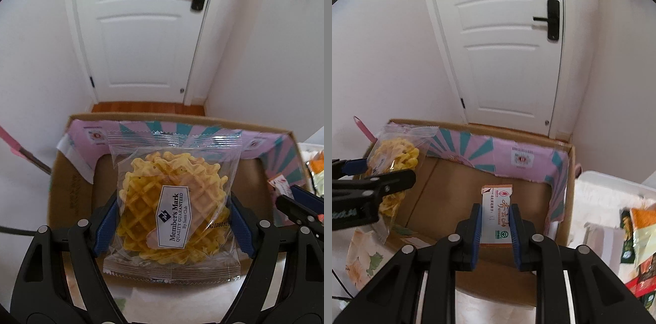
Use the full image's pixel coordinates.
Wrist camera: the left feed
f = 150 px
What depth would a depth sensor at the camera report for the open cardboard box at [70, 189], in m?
0.156 metres
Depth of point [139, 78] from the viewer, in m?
1.021 metres
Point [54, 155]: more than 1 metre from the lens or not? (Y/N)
N
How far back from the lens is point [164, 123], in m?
0.170 metres
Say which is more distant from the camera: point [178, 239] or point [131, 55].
Point [131, 55]
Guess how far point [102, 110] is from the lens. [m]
1.221 metres
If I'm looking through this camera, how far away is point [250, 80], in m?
0.557 metres
